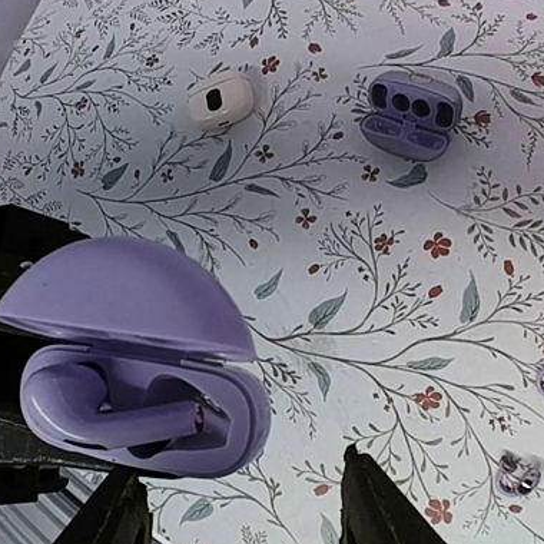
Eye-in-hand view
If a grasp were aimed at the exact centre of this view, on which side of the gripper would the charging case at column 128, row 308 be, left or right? Left
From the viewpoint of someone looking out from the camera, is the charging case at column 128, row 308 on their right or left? Left
